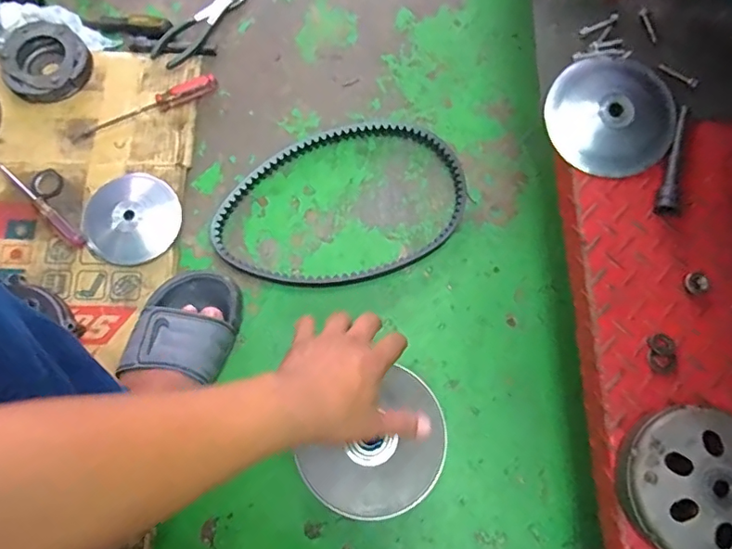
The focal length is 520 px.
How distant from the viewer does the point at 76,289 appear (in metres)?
0.640

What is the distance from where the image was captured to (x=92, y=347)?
62.6 cm

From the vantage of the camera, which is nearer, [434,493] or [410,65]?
[434,493]

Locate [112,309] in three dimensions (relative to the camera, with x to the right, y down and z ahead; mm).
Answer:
(-315, 43, 639)

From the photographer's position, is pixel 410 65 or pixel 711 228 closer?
pixel 711 228

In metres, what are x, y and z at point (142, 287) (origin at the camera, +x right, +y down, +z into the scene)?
(-0.280, 0.016, 0.645)

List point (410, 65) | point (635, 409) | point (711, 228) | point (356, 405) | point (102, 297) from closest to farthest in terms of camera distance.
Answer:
1. point (356, 405)
2. point (635, 409)
3. point (711, 228)
4. point (102, 297)
5. point (410, 65)

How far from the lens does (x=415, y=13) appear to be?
77.1cm

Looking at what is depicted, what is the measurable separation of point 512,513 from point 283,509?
10.33 inches

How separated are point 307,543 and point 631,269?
45.9 centimetres

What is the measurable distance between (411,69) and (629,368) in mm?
495

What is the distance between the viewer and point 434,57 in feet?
2.484

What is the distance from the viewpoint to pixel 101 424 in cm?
26.2

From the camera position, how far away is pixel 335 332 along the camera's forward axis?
1.577 ft

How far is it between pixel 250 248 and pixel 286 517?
32.6 cm

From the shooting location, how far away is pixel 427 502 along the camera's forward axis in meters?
0.597

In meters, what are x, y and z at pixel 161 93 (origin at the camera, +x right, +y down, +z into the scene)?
(-0.284, -0.252, 0.717)

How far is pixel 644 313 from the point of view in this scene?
51.3 cm

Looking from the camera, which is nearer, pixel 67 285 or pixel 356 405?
pixel 356 405

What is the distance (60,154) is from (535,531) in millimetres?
760

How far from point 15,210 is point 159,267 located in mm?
205

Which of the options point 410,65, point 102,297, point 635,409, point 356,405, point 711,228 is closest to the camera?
point 356,405

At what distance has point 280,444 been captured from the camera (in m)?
0.362
